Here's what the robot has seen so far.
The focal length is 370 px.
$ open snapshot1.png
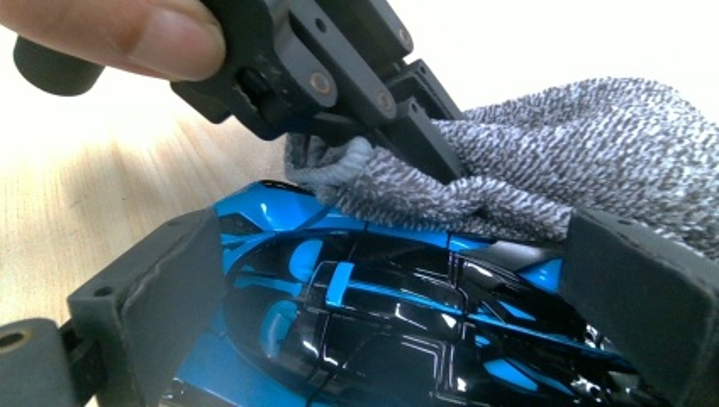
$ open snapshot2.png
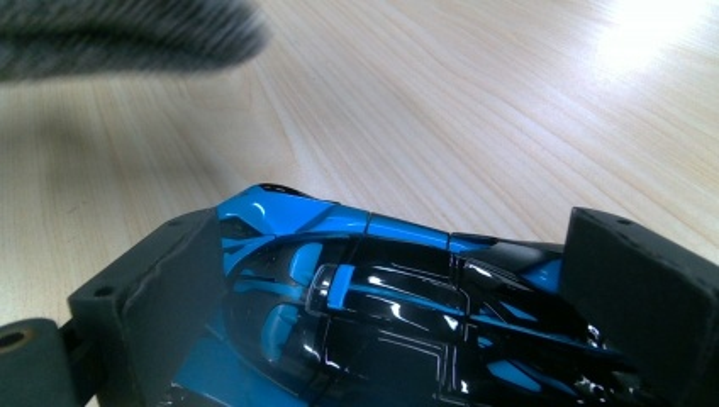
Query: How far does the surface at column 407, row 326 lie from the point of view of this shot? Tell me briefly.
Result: About 3.1 in.
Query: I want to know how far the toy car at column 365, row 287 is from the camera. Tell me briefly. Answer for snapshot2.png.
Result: About 3.3 in.
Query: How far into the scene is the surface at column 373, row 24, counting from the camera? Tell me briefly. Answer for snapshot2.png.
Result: 9.2 in.
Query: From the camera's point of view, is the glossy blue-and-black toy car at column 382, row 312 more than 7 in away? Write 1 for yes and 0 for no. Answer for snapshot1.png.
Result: 0
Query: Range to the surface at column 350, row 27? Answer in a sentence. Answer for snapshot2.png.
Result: It's 9.2 in away.
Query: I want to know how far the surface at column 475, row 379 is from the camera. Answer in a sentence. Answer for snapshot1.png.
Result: I'd estimate 3.0 in.
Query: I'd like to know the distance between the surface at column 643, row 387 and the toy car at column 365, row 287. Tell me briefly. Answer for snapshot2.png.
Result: 2.2 in or so.
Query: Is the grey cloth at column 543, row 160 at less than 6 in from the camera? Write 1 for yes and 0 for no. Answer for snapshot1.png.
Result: 1
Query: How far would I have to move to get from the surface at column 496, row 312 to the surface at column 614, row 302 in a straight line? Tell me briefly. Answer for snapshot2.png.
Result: Roughly 0.9 in in a straight line.
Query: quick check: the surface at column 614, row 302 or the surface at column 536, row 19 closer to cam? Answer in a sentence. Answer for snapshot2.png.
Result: The nearer one is the surface at column 614, row 302.
